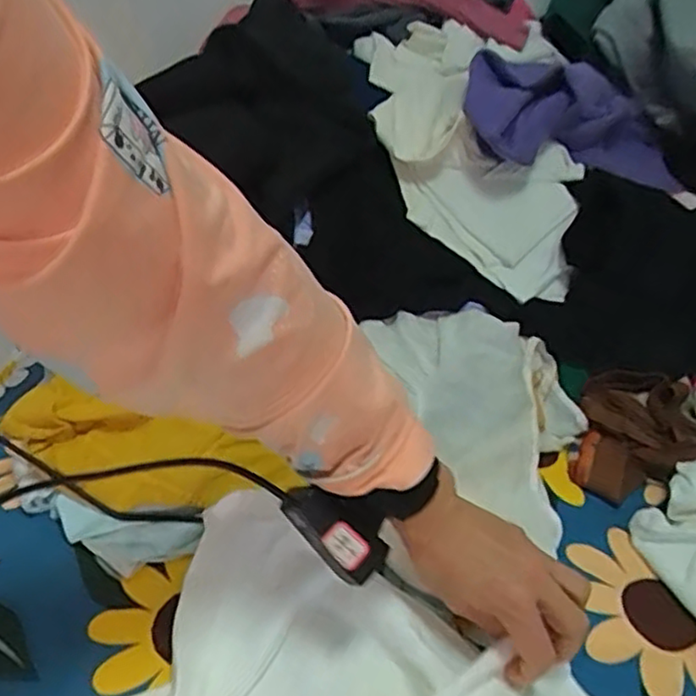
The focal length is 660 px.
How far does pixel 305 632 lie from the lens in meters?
0.478

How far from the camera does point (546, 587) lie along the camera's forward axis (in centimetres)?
43.6

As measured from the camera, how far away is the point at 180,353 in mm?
302

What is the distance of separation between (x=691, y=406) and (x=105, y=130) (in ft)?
2.245

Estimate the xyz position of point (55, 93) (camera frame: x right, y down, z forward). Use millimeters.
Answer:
(-94, -82, 214)

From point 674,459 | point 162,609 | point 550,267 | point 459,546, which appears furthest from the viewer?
point 550,267

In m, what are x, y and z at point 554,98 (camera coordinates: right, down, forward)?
(0.214, -0.259, 0.688)

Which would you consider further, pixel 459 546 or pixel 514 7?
pixel 514 7

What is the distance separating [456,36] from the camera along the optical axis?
87.1cm

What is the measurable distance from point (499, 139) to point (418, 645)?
20.49 inches

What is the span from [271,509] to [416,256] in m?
0.330

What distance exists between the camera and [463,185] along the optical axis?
76.5 centimetres

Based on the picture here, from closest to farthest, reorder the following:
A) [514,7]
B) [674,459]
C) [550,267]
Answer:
[674,459], [550,267], [514,7]

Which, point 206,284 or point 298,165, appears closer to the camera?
point 206,284

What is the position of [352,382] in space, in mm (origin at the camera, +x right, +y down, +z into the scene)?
(3, 19, 361)

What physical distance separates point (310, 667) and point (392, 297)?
35.8cm

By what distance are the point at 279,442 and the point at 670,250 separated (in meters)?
0.661

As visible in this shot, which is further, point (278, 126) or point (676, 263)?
point (676, 263)

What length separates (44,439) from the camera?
1.881 ft

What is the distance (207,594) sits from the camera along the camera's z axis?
499mm

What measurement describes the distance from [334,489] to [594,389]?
1.432ft

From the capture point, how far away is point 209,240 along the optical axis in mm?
286

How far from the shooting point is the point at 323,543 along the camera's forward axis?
15.81 inches
